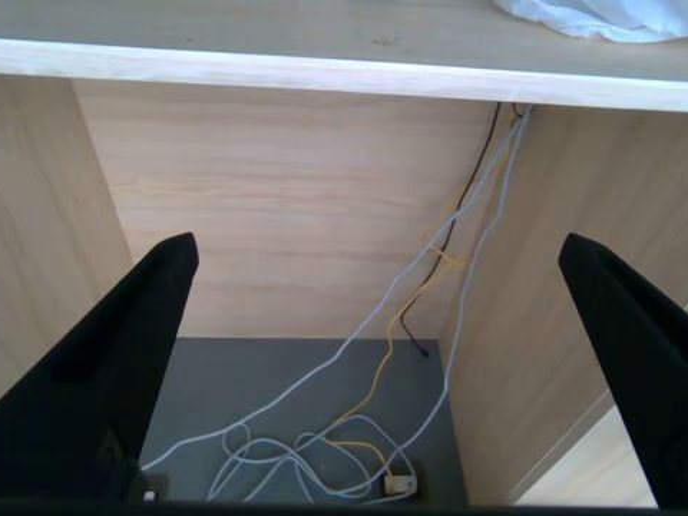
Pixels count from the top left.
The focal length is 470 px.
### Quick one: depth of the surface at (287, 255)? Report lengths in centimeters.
106.0 centimeters.

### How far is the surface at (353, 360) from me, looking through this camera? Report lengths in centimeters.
122.6 centimeters.

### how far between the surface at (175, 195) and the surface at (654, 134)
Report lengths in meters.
0.781 meters.

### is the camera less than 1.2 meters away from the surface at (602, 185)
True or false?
True.

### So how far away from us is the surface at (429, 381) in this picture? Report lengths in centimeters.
119.3 centimeters.

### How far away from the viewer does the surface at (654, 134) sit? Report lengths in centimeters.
53.4 centimeters.

